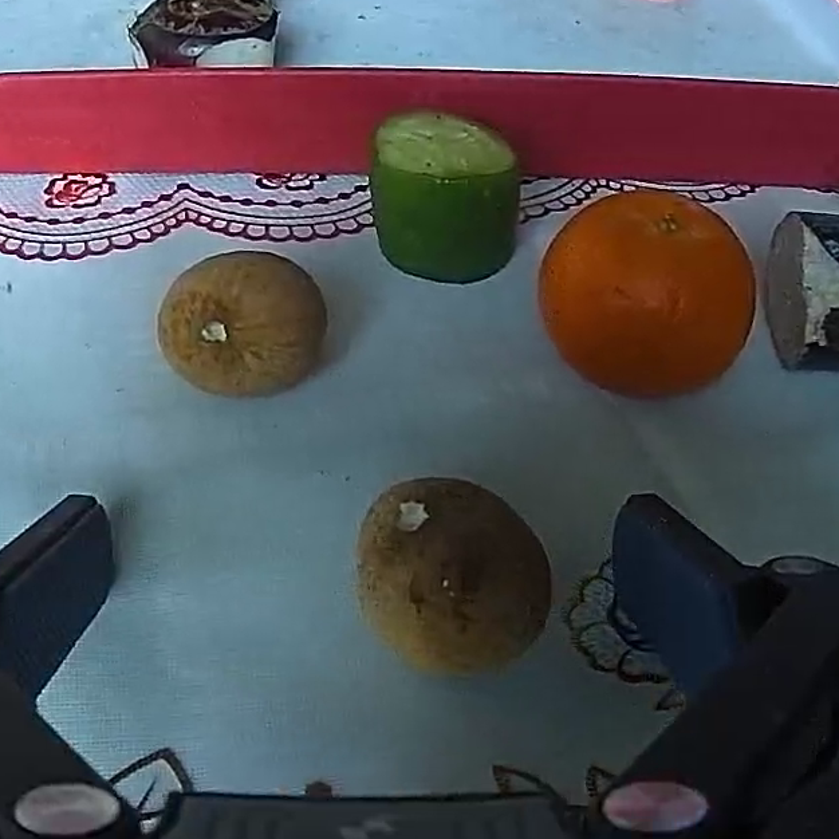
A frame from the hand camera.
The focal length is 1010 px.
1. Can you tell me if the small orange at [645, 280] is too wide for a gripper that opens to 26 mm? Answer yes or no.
yes
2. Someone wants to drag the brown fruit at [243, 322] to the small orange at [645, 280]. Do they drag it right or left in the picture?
right
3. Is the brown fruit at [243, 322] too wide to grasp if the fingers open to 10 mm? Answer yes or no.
yes
